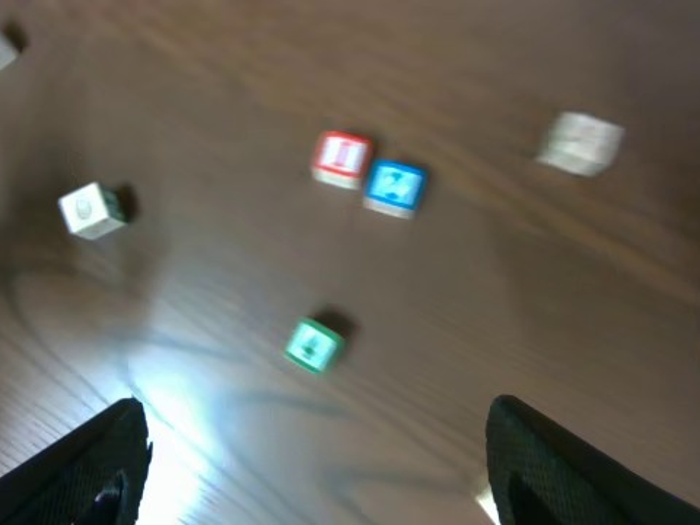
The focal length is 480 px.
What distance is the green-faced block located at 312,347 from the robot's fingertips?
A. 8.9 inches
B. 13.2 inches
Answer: A
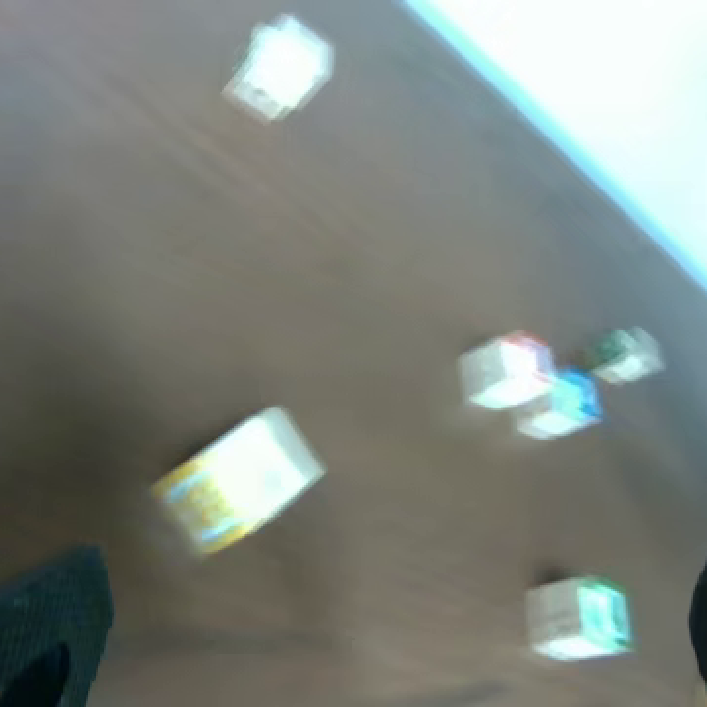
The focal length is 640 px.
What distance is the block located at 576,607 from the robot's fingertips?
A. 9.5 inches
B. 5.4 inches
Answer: A
